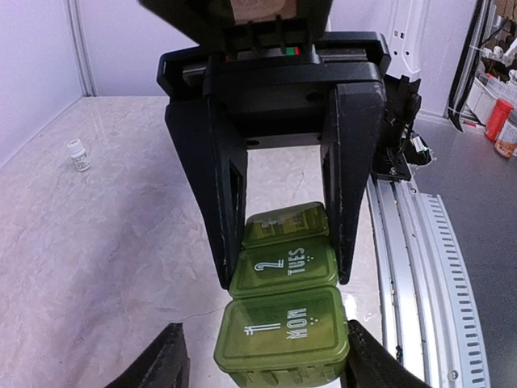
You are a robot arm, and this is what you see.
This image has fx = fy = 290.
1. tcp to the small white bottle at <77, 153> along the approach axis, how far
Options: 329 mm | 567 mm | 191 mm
329 mm
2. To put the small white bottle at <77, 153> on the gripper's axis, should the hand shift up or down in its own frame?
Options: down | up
down
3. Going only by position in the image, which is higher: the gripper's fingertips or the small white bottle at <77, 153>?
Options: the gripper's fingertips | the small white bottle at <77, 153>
the small white bottle at <77, 153>
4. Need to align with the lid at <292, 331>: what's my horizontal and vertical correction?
8 mm to the right; 15 mm up
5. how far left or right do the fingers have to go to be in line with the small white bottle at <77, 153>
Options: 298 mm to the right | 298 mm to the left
298 mm to the left
